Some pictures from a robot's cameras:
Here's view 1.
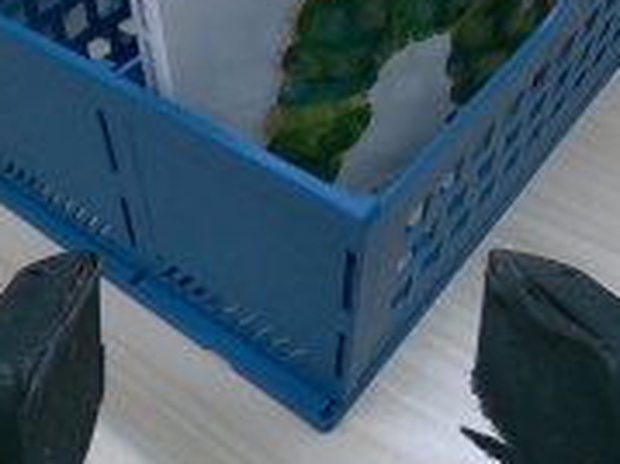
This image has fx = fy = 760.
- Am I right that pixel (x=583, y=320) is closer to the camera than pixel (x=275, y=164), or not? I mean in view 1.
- Yep
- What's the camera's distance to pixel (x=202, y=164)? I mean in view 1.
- Close to 0.188 m.
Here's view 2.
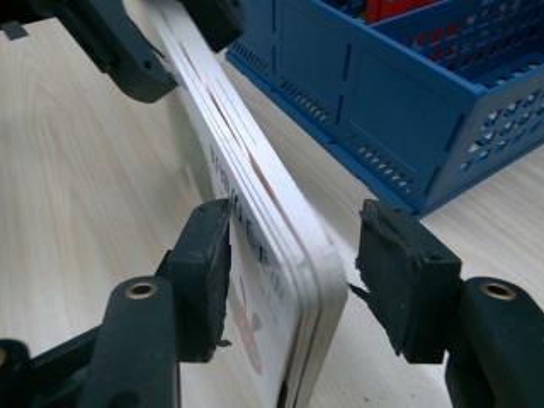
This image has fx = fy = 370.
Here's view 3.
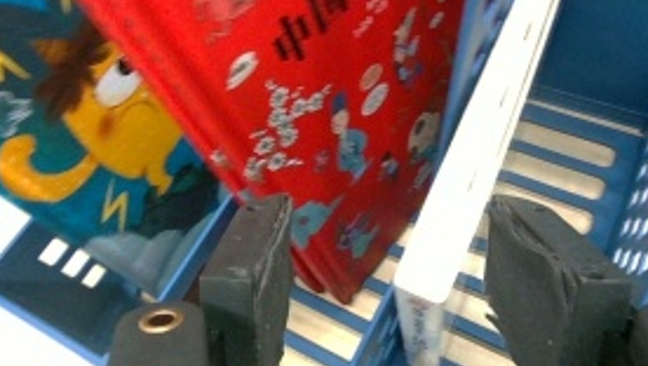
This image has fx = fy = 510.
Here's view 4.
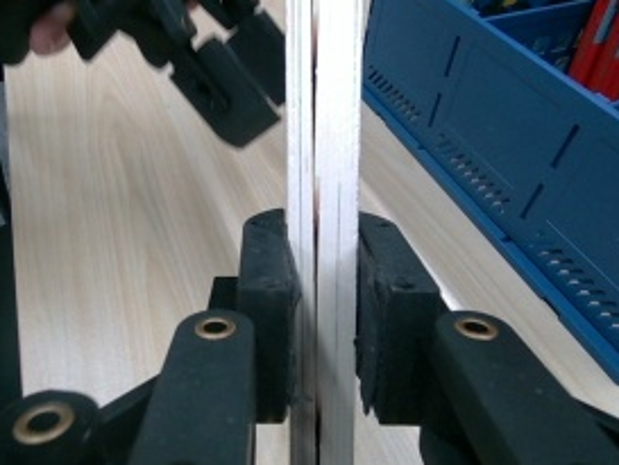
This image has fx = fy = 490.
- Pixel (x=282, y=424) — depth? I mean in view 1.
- I'd estimate 0.234 m.
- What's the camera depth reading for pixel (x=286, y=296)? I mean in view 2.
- Roughly 0.077 m from the viewpoint.
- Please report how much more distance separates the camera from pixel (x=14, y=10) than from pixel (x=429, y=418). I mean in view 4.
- by 0.113 m
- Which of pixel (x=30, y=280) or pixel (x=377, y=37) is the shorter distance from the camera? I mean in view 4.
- Pixel (x=30, y=280) is closer to the camera.
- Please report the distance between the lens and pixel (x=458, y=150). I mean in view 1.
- I'd say 0.201 m.
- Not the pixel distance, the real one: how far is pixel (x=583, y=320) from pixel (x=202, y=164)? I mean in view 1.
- Looks like 0.124 m.
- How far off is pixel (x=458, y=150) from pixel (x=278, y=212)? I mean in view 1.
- Roughly 0.052 m.
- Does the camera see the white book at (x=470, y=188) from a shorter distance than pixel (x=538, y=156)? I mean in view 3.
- Yep
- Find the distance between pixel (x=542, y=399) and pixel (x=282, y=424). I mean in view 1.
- Around 0.159 m, point to point.
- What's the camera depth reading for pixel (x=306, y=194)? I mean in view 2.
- Around 0.254 m.
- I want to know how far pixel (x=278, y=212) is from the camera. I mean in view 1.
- That's 0.182 m.
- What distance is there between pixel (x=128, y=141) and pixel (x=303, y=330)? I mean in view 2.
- That's roughly 0.258 m.
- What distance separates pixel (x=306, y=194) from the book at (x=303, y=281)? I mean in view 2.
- I get 0.182 m.
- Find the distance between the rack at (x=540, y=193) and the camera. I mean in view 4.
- That's 0.248 m.
